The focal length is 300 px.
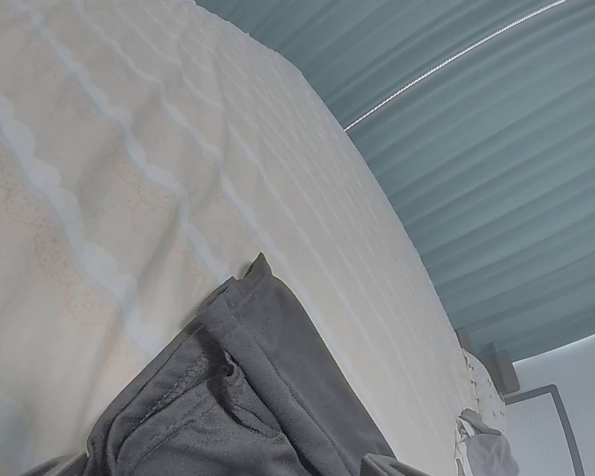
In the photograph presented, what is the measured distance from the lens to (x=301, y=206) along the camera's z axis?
1.242 feet

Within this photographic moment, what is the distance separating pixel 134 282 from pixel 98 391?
5.9 centimetres

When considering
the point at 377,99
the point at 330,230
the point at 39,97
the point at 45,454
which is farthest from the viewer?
the point at 377,99

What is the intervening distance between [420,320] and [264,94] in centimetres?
59.7

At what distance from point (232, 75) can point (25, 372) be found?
1.665 feet

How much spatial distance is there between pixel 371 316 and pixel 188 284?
0.306 meters

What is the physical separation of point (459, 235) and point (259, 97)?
4.383 feet

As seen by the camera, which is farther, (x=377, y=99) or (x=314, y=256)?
(x=377, y=99)

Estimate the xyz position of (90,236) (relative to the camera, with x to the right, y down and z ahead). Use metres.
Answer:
(-0.101, -0.006, 0.126)

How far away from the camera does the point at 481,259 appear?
1.482 meters

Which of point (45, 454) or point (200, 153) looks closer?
point (45, 454)

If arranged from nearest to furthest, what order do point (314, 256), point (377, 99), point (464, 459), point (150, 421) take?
point (150, 421)
point (314, 256)
point (464, 459)
point (377, 99)

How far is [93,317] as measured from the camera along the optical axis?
0.106 meters

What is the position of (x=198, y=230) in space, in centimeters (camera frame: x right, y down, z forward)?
(-6.7, -0.7, 19.9)

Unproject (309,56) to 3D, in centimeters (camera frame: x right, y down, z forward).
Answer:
(9.4, -92.5, 147.9)

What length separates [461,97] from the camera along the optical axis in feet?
4.334

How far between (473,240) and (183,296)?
1628mm

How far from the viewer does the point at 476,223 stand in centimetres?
144.6

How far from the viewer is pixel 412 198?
1.535 m

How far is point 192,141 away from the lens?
0.831 ft

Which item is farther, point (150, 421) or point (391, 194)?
point (391, 194)

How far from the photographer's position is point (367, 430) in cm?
23.3

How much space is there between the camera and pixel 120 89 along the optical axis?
210mm
